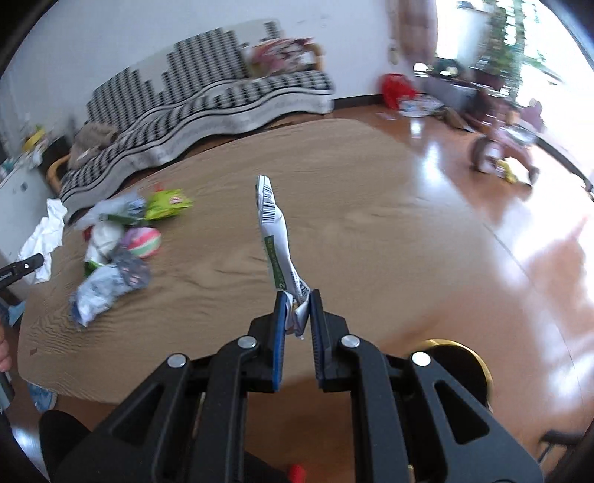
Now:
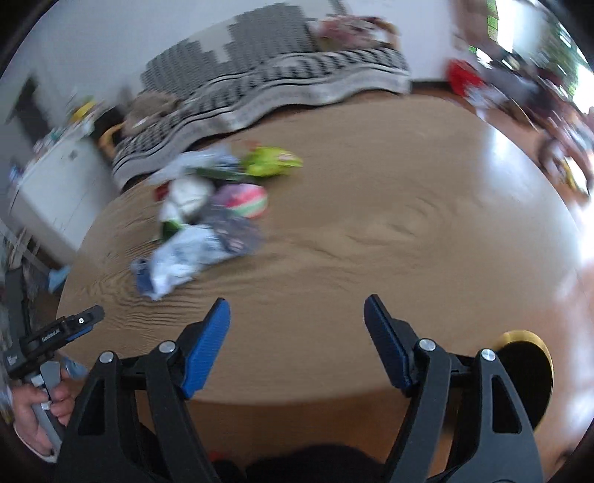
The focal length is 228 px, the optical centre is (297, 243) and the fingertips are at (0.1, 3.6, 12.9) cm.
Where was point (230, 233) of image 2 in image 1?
[131, 270]
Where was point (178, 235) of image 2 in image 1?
[94, 273]
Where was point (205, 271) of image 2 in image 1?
[116, 301]
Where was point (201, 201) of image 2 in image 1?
[114, 243]
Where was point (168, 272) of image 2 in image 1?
[89, 303]
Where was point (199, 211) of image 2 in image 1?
[112, 252]
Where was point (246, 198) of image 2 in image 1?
[141, 240]
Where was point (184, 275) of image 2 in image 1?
[101, 305]
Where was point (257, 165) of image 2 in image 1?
[152, 209]
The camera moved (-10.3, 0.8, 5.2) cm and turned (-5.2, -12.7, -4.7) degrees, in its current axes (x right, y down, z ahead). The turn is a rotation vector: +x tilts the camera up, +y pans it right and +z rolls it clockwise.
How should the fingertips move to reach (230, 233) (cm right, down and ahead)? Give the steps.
Same point in image 1: (131, 270)
Lens distortion: too large to triangulate
Depth ≈ 25.7 cm
Right of the camera ≈ -7.9 cm
Down from the camera ≈ -1.1 cm
Offset = (right, down, depth) − fingertips = (-7.9, -1.1, 25.7) − (0.1, 3.6, 12.9) = (-8.0, -4.7, 12.8) cm
Between the fingers? no
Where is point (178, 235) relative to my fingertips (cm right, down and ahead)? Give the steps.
Same point in image 1: (94, 273)
Lens distortion: too large to triangulate
Depth ≈ 24.6 cm
Right of the camera ≈ -14.2 cm
Down from the camera ≈ -0.9 cm
Offset = (right, down, depth) − fingertips = (-14.2, -0.9, 24.6) − (0.1, 3.6, 12.9) = (-14.3, -4.5, 11.7) cm
Between the fingers? no
